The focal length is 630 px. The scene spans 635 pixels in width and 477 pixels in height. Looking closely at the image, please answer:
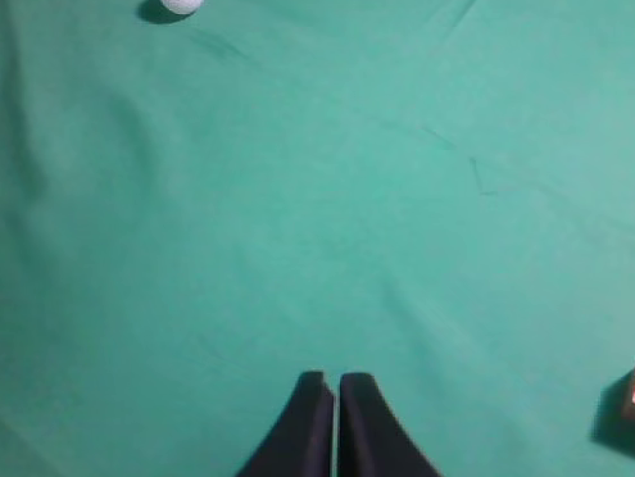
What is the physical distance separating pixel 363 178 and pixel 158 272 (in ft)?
0.535

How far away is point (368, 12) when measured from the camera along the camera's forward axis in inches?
21.81

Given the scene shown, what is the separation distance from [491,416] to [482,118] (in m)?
0.222

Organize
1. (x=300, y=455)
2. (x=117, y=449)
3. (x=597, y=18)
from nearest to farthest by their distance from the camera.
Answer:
(x=300, y=455), (x=117, y=449), (x=597, y=18)

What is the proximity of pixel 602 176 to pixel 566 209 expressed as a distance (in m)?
0.037

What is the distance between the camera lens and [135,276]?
1.507ft

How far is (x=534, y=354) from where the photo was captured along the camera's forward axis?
1.201 feet

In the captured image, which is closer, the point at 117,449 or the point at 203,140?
the point at 117,449

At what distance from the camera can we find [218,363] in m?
0.407

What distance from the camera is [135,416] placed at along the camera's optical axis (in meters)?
0.401

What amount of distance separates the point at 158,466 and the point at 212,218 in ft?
0.577

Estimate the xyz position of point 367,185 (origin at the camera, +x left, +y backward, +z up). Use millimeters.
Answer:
(-37, -457, 39)

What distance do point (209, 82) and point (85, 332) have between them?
23.7cm

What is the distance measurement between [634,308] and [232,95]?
1.141 ft

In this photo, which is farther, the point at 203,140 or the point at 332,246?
the point at 203,140

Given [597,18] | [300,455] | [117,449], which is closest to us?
[300,455]

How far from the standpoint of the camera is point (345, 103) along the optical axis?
1.653 ft

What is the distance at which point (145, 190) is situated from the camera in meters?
0.499

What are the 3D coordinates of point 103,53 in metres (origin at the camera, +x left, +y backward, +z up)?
(0.202, -0.601, 0.175)

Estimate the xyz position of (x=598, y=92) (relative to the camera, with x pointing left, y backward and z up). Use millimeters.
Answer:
(-206, -456, 107)

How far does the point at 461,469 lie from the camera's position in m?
0.341

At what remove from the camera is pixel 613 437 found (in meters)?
0.333
